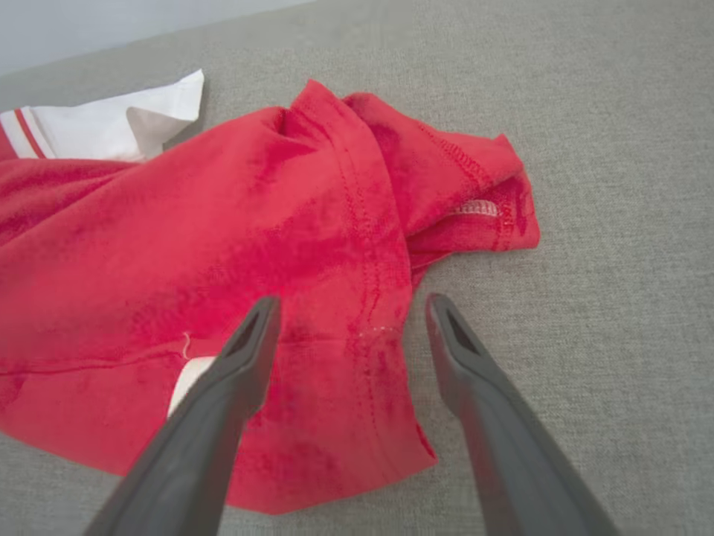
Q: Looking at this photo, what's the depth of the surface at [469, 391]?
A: That's 7.5 centimetres.
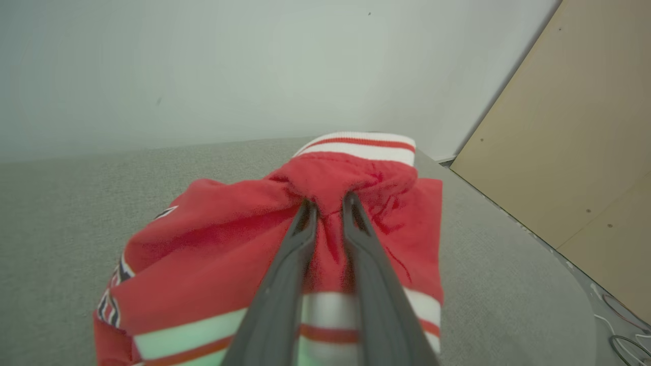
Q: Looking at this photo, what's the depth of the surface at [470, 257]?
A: That's 33.4 centimetres.
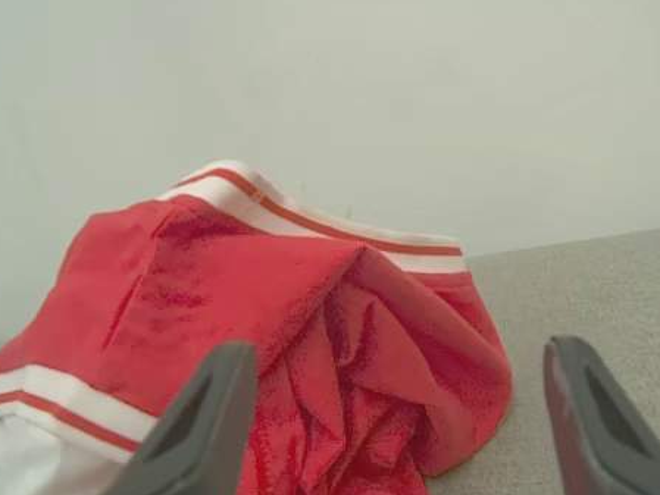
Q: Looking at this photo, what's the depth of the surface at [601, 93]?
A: That's 59.9 centimetres.
